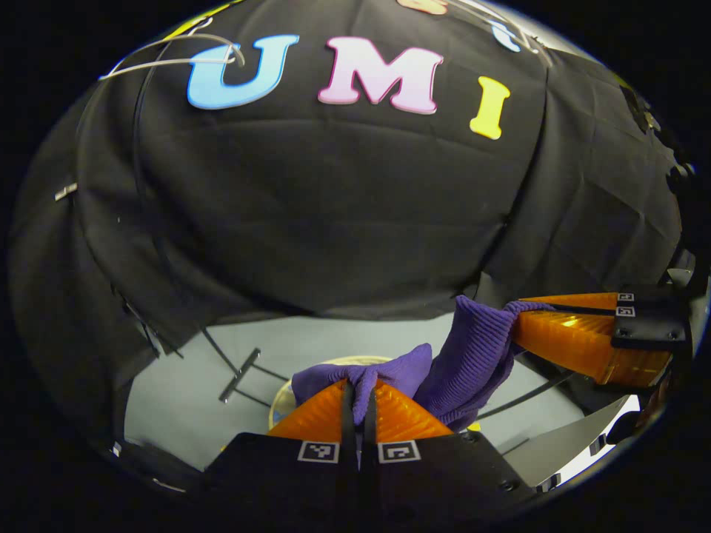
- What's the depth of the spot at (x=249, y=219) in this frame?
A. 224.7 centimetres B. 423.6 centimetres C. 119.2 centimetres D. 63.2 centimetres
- D
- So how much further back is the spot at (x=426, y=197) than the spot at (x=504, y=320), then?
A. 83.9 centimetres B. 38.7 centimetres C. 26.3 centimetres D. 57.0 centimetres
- D
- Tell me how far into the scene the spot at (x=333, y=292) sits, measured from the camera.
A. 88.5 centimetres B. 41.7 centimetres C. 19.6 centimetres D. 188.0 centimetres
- A
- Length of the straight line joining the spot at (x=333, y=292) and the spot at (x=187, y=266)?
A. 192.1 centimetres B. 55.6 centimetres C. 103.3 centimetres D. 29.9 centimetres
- B
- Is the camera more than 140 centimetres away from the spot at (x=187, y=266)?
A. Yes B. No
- B
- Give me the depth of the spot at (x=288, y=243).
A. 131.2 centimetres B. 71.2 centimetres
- B
